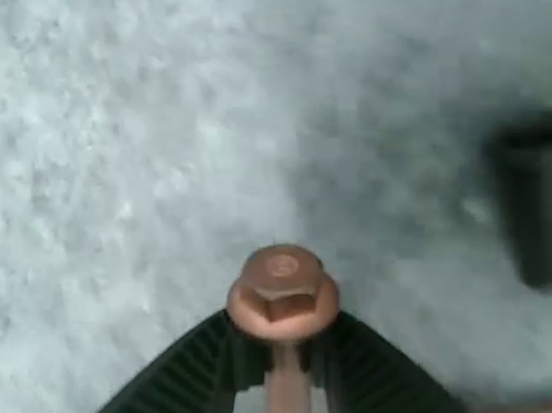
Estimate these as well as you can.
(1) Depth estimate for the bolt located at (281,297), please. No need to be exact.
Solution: That's 107 mm.
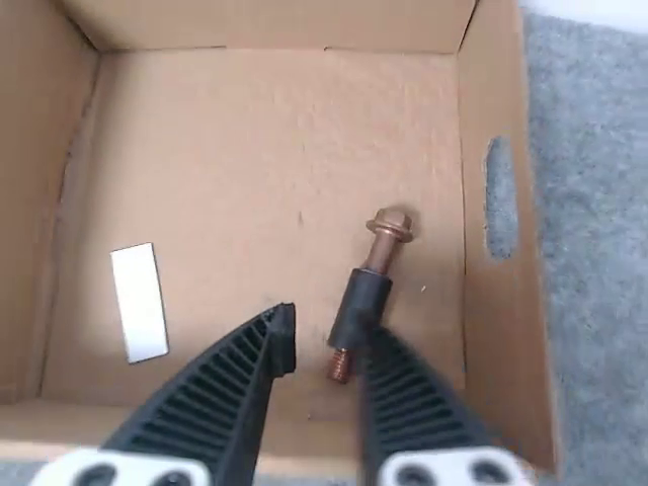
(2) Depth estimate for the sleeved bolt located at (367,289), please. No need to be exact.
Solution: That's 185 mm.
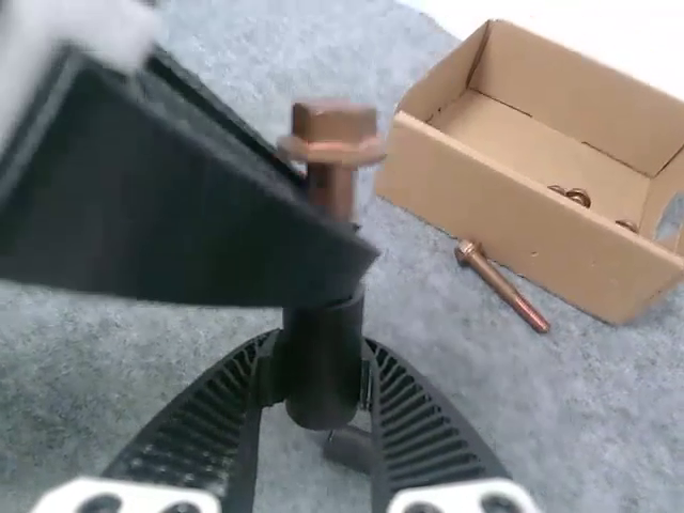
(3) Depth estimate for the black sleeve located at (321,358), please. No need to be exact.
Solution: That's 115 mm.
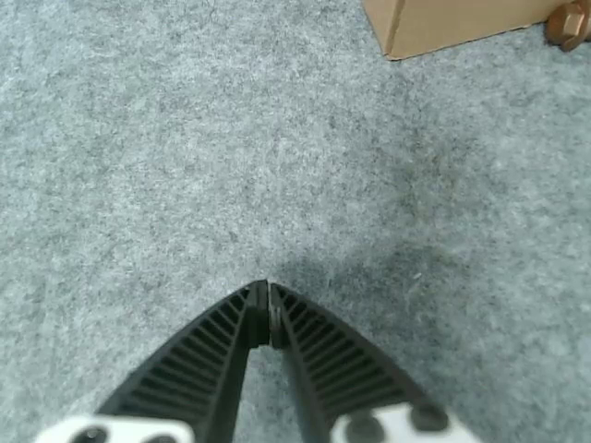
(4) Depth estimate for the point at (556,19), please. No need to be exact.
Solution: That's 181 mm.
